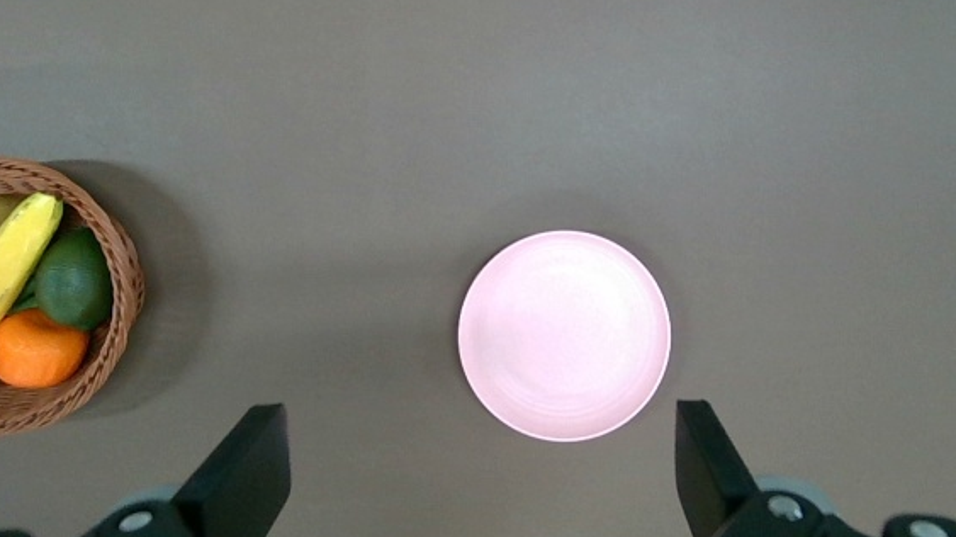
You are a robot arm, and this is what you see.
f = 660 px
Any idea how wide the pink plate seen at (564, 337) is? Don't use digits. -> twenty centimetres
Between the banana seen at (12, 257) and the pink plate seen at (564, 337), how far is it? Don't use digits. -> forty-eight centimetres
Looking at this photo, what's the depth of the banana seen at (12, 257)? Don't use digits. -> fifty-five centimetres
